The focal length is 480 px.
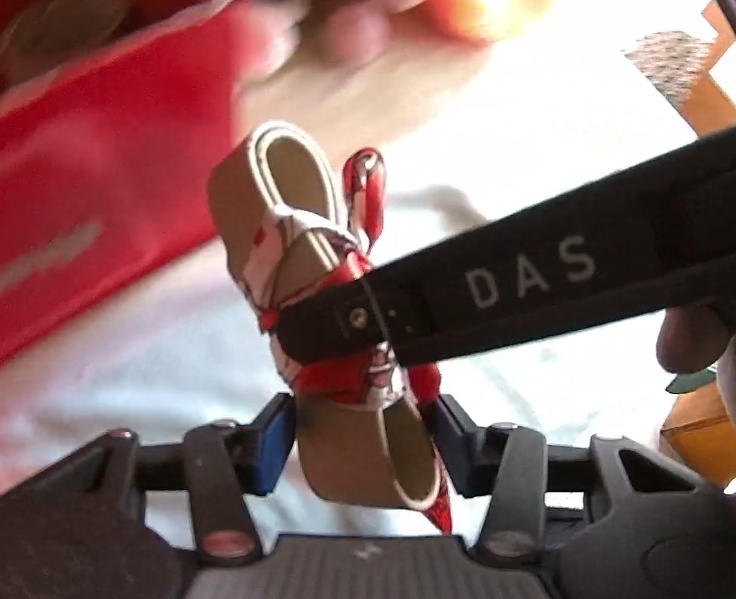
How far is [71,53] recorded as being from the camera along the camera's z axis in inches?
7.46

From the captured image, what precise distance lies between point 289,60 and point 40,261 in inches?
8.29

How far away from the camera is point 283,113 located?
27.1cm

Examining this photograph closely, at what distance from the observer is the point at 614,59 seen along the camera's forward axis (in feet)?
1.280

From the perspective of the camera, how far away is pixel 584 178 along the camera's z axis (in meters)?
0.304

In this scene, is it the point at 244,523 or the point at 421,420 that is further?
the point at 421,420

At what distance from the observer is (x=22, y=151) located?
0.114 metres

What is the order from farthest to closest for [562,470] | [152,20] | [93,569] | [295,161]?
[152,20] > [295,161] > [562,470] > [93,569]

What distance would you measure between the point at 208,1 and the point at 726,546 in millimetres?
186

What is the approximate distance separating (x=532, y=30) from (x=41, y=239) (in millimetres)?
415

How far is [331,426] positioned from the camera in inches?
4.86

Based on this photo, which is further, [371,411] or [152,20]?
[152,20]

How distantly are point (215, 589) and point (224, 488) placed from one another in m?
0.024

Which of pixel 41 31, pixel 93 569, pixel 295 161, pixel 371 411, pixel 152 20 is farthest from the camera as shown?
pixel 41 31

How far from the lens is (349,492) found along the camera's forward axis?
0.407 feet

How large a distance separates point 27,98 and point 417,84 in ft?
0.844

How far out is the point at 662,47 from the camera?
2.650ft

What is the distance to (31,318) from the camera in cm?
18.2

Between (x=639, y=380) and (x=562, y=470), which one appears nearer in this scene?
(x=562, y=470)

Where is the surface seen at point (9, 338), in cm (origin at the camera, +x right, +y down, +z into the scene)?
(-16.9, 2.0, 17.9)

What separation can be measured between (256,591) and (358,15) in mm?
313

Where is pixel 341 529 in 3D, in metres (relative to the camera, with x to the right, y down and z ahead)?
(-0.011, 0.100, 0.191)

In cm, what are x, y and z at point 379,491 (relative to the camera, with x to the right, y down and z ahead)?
(0.3, 5.1, 11.9)
